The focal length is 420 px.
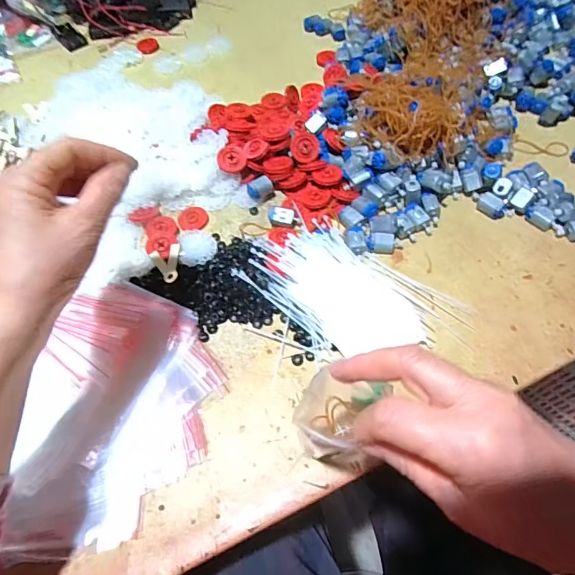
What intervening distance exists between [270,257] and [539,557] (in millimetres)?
292

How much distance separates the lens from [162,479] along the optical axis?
32.8 cm

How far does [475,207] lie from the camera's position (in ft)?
1.482

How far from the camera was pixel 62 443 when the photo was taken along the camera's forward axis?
0.331 metres

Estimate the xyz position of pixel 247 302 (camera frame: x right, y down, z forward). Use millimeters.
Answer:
(-37, 14, 394)

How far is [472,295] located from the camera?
39.6cm

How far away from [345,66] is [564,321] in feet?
1.359

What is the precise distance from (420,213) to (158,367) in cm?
29.9

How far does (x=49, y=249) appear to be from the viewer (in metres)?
0.244

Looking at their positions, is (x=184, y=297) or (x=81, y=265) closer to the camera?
(x=81, y=265)

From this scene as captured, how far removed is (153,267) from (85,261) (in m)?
0.164

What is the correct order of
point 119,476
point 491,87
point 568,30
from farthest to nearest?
1. point 568,30
2. point 491,87
3. point 119,476

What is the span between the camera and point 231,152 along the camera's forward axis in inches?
18.20

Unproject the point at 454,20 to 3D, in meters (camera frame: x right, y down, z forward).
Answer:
(0.223, -0.357, 0.561)

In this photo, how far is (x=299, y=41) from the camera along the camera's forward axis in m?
0.634

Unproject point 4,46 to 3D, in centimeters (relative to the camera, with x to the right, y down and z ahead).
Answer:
(-42.5, -36.2, 63.0)

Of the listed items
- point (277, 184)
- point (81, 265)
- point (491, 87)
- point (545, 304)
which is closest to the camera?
point (81, 265)

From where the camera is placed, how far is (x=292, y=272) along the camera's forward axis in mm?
395

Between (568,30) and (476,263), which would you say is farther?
(568,30)

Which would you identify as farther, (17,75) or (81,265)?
(17,75)

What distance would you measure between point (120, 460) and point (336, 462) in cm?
17.0

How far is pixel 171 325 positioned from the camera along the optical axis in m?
0.379

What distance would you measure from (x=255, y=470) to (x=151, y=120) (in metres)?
0.418
